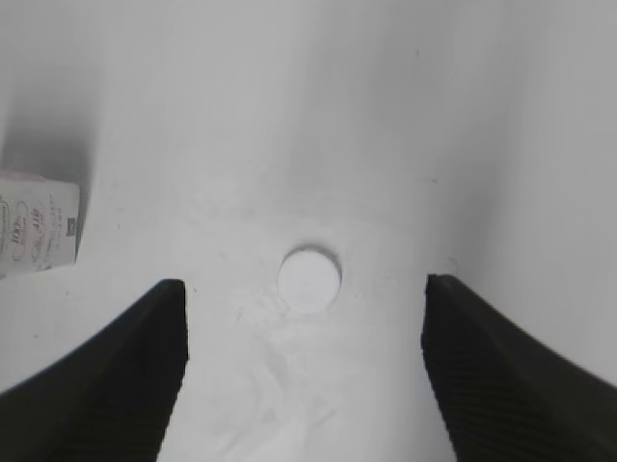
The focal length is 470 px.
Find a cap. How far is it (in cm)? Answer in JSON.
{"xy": [304, 299], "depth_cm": 29.6}
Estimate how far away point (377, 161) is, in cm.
29.0
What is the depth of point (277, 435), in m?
0.304
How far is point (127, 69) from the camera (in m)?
0.297
